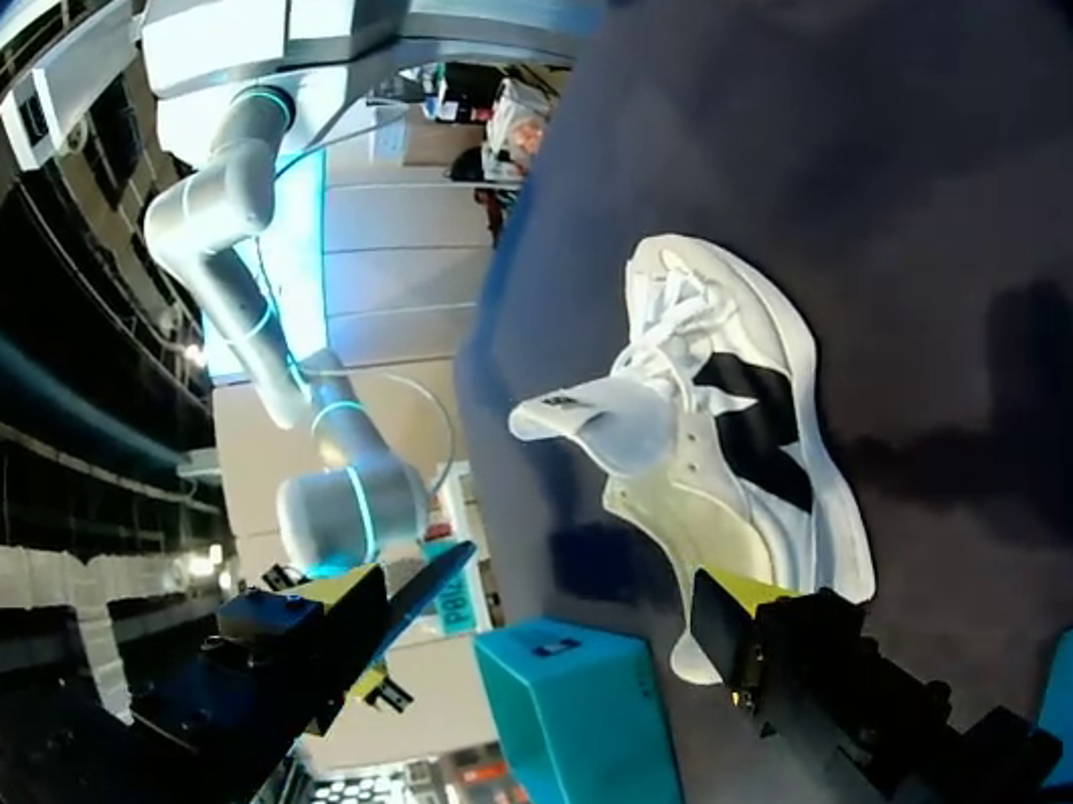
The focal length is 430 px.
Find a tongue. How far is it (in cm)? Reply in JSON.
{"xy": [618, 420], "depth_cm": 19.1}
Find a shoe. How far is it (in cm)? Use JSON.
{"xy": [699, 426], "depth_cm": 20.2}
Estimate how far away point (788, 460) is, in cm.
19.4
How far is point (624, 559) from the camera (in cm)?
44.9
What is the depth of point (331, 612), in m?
0.075
